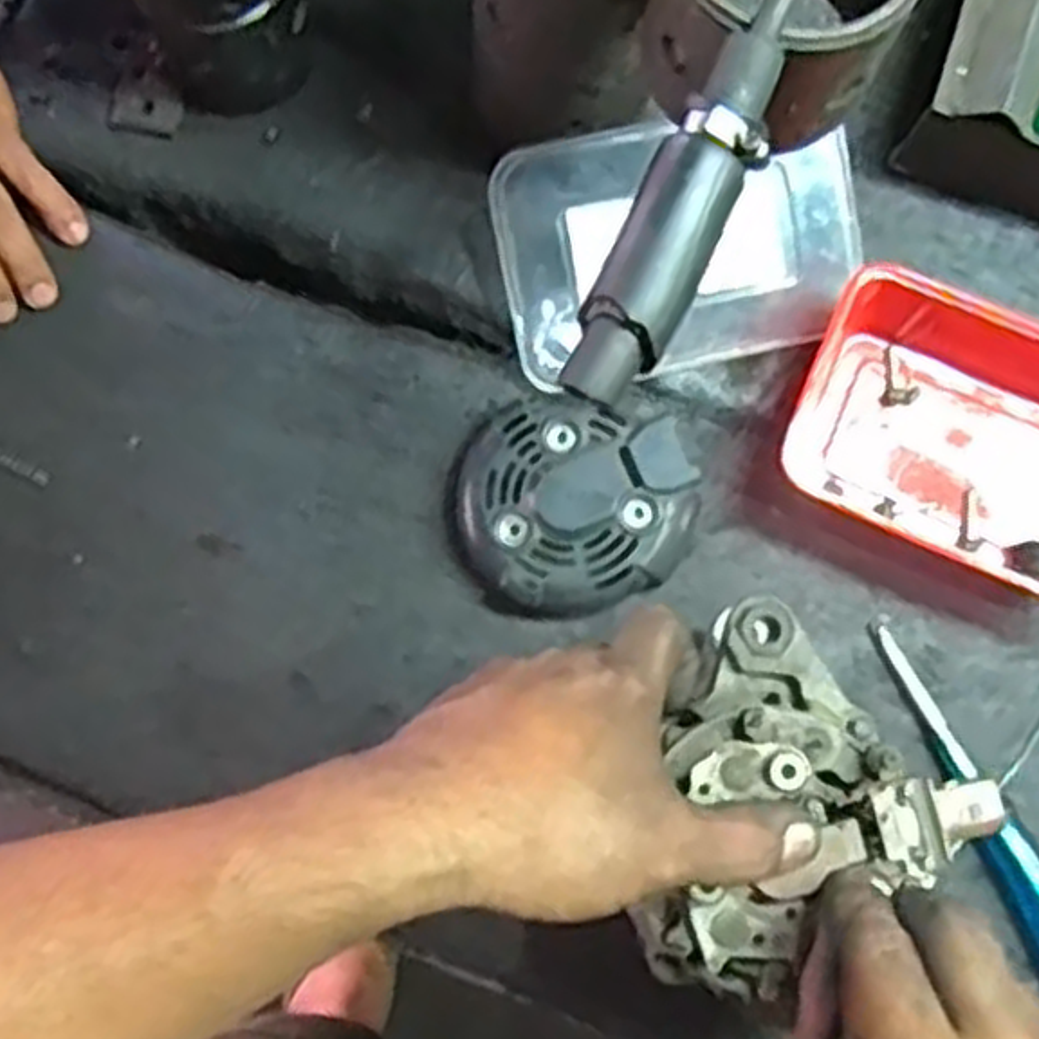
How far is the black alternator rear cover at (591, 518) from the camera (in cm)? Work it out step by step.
Edges: (448, 506), (702, 506)
Real size ≈ 12.3 cm
Size in pixels = 702 - 448 = 254 px
Focal length ≈ 1220 px
Depth = focal length * real size / size in pixels = 1220 * 12.3 / 254 = 59.1 cm
